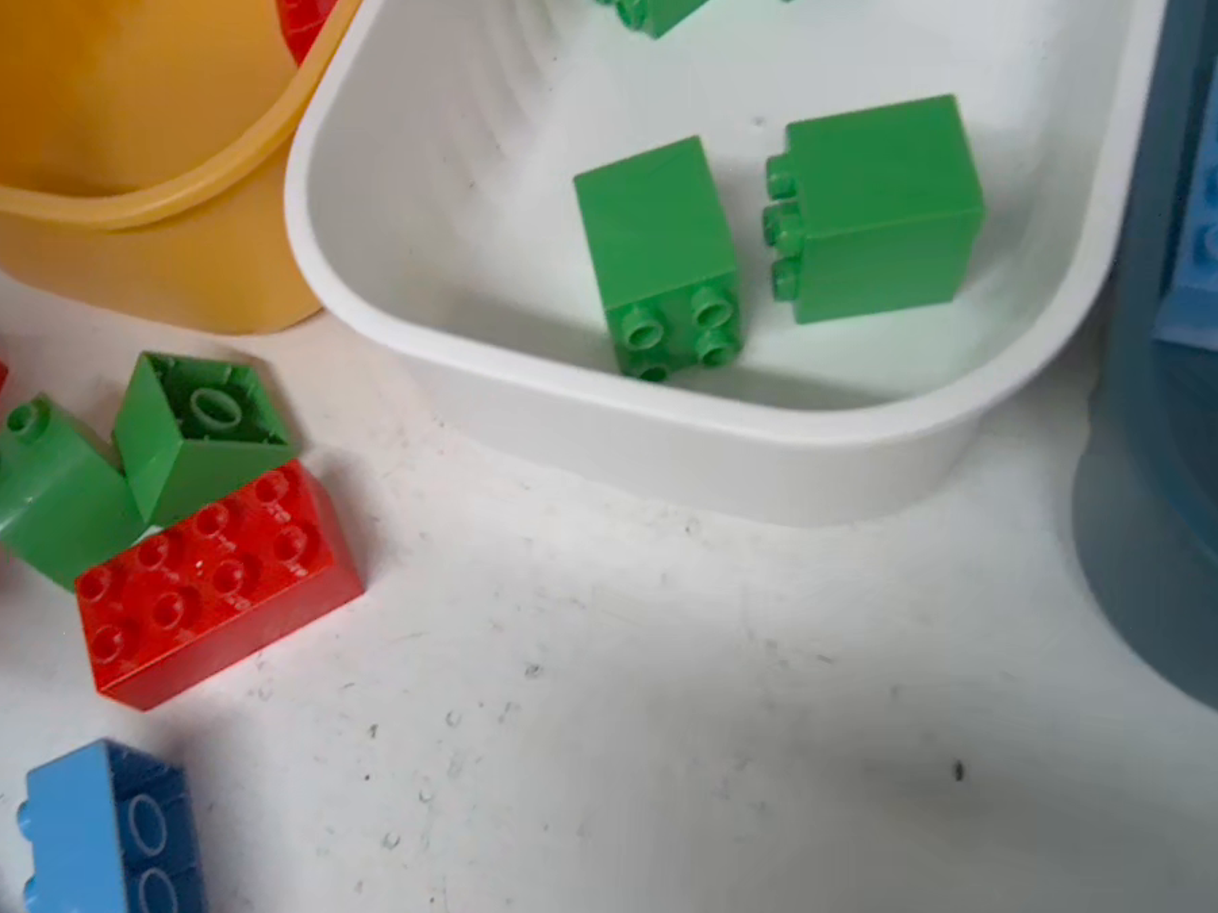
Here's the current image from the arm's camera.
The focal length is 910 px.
- Find the true width of the green cube at x=872, y=221. Answer in millimeters. Leave out the unit.
= 46
- Camera-to-yellow-orange container range (millimeters)? Leave out the unit.
= 310
- Report the point-to-point distance between the green cube at x=872, y=221 and the yellow-orange container at x=52, y=75. Answer in millimeters. Leave out the unit.
= 278
- What depth would a depth sensor at the camera report for the green cube at x=872, y=221 (millimeters)? Leave out the unit.
= 201
